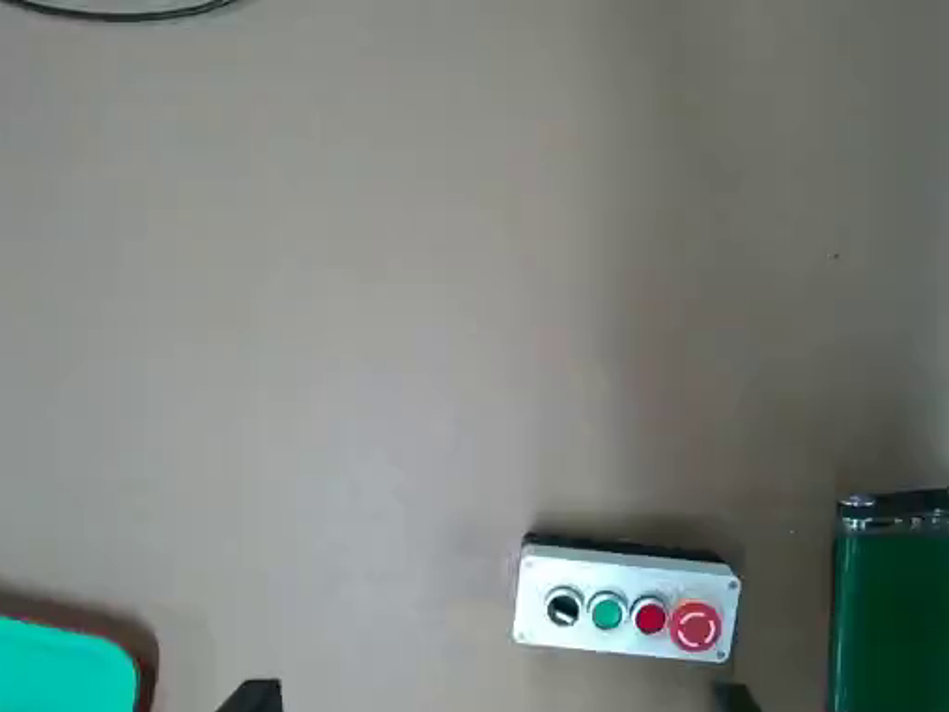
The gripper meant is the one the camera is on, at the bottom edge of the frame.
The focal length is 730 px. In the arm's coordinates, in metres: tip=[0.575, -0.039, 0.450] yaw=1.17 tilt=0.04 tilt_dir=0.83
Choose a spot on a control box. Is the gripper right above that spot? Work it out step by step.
Control box: pixel (587, 597)
Going straight down, the gripper lands at: (519, 444)
Offset right in the image ≈ 0.052 m
Offset up in the image ≈ -0.109 m
Image right, in the arm's axes = (cos(yaw), sin(yaw)) = (cos(1.17), sin(1.17)) = (0.390, 0.921)
Image up, in the arm's axes = (-sin(yaw), cos(yaw)) = (-0.921, 0.390)
Move = offset right * image right + offset up * image up = 0.052 * (0.390, 0.921) + (-0.109) * (-0.921, 0.390) = (0.121, 0.005) m
Goal = tip + move = (0.575, -0.039) + (0.121, 0.005) = (0.696, -0.034) m
Distance to move = sqrt(0.121^2 + 0.005^2) = 0.121 m
Lined up (within 0.02 m)? 0.121 >= 0.02, so no
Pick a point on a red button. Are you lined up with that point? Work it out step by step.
Red button: pixel (695, 625)
Going straight down, the gripper lands at: (519, 444)
Offset right in the image ≈ 0.132 m
Offset up in the image ≈ -0.127 m
Image right, in the arm's axes = (cos(yaw), sin(yaw)) = (cos(1.17), sin(1.17)) = (0.390, 0.921)
Image up, in the arm's axes = (-sin(yaw), cos(yaw)) = (-0.921, 0.390)
Move = offset right * image right + offset up * image up = 0.132 * (0.390, 0.921) + (-0.127) * (-0.921, 0.390) = (0.168, 0.072) m
Goal = tip + move = (0.575, -0.039) + (0.168, 0.072) = (0.743, 0.033) m
Distance to move = sqrt(0.168^2 + 0.072^2) = 0.183 m
Lined up (within 0.02 m)? 0.183 >= 0.02, so no
